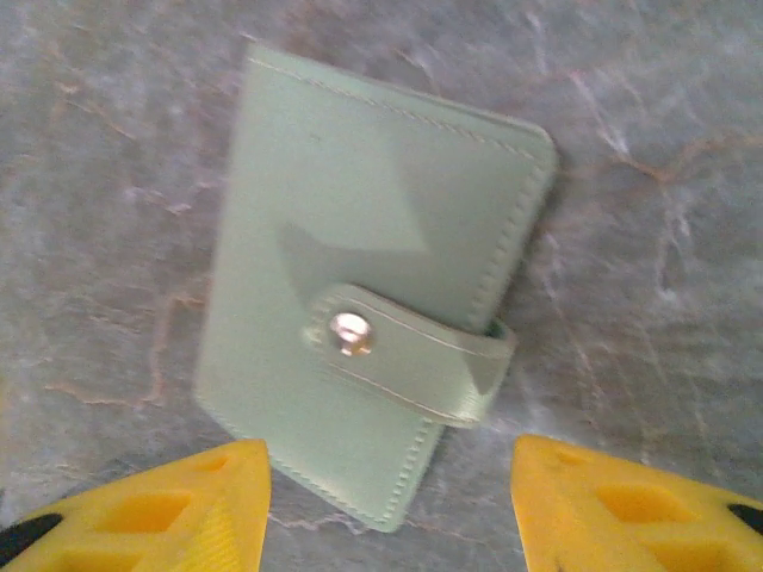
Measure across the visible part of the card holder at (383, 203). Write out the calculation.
Real size ≈ 11.7 cm
Opposite edges: (313, 490), (406, 90)
Apparent size = √((406 − 313)² + (490 − 90)²) = 411 px
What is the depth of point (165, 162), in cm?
15.6
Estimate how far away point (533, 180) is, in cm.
9.9
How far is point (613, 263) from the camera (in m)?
0.095
